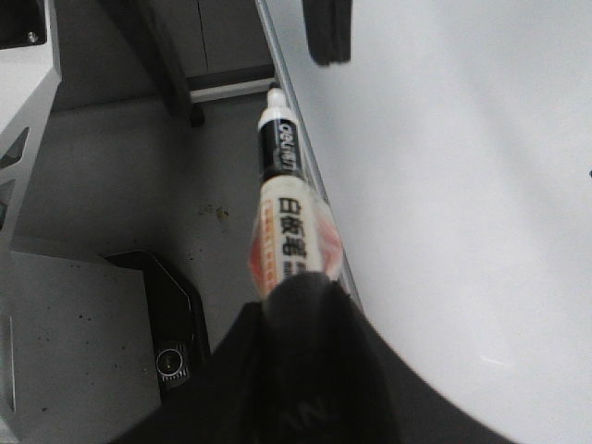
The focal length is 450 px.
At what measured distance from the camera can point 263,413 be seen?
0.068 meters

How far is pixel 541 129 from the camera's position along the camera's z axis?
12.41 inches

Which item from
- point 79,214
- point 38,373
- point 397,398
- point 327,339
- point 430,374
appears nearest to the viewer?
point 397,398

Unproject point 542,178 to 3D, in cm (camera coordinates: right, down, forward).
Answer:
(16.5, -2.3, 31.0)

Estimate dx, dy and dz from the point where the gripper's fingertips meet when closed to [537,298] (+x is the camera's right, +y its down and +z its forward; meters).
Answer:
(0.159, 0.026, 0.189)

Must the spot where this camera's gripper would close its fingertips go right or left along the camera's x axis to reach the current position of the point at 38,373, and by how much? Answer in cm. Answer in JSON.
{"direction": "left", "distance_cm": 28.4}

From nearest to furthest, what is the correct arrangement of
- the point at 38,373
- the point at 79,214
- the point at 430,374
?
the point at 430,374, the point at 38,373, the point at 79,214

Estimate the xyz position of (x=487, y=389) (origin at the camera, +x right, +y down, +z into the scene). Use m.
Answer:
(0.136, 0.128, 0.329)

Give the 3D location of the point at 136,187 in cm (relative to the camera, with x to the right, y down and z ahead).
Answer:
(-37.4, -5.7, 104.3)

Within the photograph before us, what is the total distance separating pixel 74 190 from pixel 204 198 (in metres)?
0.289

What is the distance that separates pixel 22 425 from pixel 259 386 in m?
0.490

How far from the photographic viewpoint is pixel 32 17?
38.3 cm

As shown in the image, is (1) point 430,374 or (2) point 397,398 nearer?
(2) point 397,398

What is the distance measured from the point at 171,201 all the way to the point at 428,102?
30.58 inches

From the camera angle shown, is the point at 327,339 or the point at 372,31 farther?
the point at 372,31

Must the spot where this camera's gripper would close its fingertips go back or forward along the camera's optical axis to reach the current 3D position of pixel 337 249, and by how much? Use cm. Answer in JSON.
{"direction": "forward", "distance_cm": 2.2}

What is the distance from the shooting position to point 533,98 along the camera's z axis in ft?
1.056

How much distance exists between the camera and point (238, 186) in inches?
41.32

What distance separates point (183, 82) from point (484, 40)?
0.884ft

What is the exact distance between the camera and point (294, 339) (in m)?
0.093

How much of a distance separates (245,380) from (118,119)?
112.5 cm

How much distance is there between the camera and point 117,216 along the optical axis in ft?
3.338

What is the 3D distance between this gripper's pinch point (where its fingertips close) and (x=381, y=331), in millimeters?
288

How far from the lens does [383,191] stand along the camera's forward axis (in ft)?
1.299

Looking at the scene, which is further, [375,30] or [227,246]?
[227,246]

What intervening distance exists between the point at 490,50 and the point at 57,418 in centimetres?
56.7

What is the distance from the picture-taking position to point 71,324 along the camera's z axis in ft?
1.906
